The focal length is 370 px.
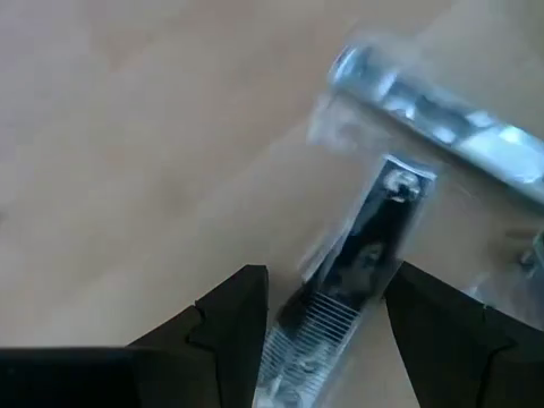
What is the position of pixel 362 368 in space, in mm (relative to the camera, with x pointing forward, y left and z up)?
(105, -27, -48)

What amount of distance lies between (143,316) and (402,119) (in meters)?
0.09

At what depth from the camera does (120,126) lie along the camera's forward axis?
110mm

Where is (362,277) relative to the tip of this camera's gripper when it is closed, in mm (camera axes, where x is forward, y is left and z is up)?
(-14, -8, 1)

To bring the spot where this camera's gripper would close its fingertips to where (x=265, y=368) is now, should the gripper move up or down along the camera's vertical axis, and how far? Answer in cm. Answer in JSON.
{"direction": "down", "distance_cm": 2.4}

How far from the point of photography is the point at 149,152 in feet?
0.36

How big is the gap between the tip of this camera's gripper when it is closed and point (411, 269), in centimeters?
2.5

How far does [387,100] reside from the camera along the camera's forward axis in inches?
3.97

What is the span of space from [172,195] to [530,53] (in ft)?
0.37

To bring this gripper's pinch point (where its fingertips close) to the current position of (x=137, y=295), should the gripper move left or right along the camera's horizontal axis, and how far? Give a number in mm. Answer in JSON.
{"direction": "left", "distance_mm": 55}

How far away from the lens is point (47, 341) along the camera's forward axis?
111mm

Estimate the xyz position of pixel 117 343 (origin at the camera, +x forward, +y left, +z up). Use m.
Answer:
(0.109, 0.045, -0.041)

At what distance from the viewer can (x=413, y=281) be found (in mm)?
88

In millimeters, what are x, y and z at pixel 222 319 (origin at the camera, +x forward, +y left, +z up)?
(69, 9, -21)

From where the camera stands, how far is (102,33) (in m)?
0.11

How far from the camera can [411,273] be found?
0.305 feet

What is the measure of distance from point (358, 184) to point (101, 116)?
78 millimetres

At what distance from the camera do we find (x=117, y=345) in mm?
111

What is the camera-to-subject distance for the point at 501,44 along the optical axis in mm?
104

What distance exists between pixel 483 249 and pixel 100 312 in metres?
0.11

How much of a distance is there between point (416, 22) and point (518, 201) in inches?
2.36

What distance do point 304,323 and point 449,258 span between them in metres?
0.05
